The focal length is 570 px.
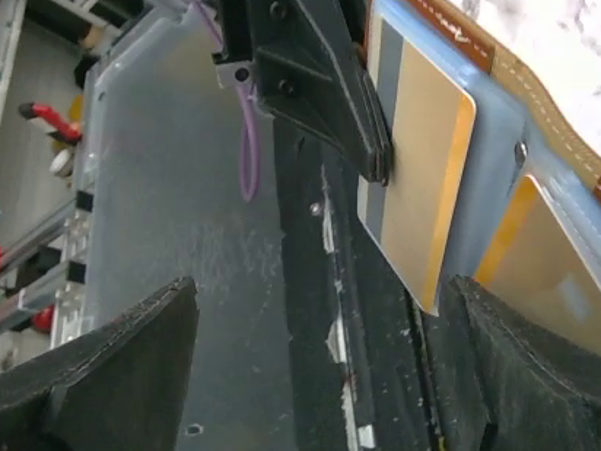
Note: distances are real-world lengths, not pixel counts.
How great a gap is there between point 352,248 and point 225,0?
297mm

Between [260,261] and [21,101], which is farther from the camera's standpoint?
[21,101]

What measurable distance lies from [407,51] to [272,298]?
40.7 cm

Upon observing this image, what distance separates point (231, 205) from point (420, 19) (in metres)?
0.495

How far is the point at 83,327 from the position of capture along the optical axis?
2.585 feet

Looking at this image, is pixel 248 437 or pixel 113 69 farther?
pixel 113 69

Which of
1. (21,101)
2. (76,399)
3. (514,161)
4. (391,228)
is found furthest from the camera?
(21,101)

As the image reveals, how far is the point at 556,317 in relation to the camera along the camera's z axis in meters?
0.139

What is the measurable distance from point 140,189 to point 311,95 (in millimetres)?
625

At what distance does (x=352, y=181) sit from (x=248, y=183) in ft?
0.489

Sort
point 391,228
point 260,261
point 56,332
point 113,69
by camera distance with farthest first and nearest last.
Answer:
point 113,69 → point 56,332 → point 260,261 → point 391,228

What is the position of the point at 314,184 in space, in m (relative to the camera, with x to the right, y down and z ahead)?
(0.014, -0.039, 0.548)

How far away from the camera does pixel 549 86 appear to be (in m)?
0.403

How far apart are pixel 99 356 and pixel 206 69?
0.719m

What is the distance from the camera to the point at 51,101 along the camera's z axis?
270.6 cm

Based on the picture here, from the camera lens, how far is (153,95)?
2.817 feet

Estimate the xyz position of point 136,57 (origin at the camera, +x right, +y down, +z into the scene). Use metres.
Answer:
(-0.266, -0.273, 0.946)

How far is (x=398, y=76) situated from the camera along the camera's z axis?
16.6 centimetres

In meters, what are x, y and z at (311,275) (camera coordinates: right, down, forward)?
(0.010, 0.044, 0.515)

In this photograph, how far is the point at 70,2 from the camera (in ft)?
8.571

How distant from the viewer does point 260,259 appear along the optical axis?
57.2cm

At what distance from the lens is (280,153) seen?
59.9 centimetres

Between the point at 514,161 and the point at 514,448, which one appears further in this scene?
the point at 514,161
